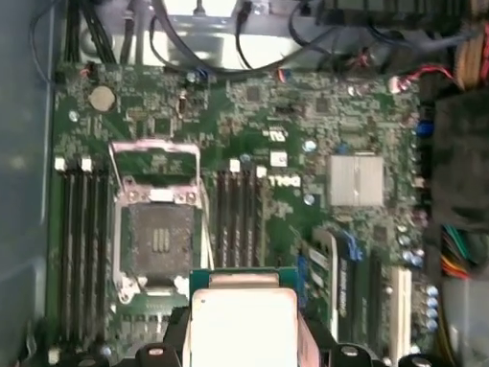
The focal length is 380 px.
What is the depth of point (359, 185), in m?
0.311
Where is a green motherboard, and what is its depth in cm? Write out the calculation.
Location: (182, 172)
Edge pixels: (50, 212), (417, 212)
Apparent size = 417 − 50 = 367 px
Real size ≈ 30.4 cm
Distance = focal length × real size / apparent size = 380 × 30.4 / 367 = 31.5 cm
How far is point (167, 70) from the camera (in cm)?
31.4
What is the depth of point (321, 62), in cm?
33.4
